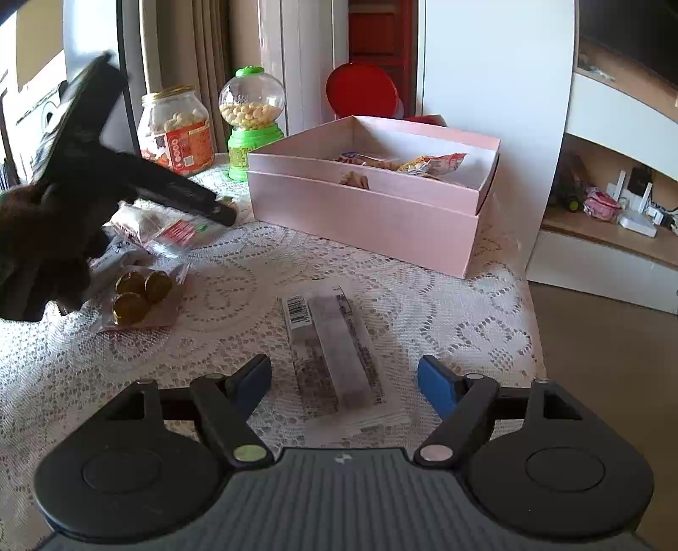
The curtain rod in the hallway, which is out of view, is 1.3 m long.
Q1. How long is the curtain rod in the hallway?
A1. 1.3 m

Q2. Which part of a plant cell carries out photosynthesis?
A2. The chloroplast

Q3. If I'm looking through this camera, how far away is the point at (179, 296) (centimeters)? Reply in plain English.
A3. Looks like 21 cm.

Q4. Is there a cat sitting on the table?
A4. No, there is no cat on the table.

Q5. how far is it the point at (597, 361) to the point located at (179, 233)
Use centimeters. Reply in plain English.
A5. Looks like 112 cm.

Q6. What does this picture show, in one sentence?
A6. A robot gripper's view of a table with a lace-patterned cloth, holding a pink box, clear packets and containers of small round items, with another dark gripper-like device at the left.

Q7. Which is farther away in this picture, the point at (176, 70) or the point located at (179, 233)? Reply in plain English.
A7. the point at (176, 70)

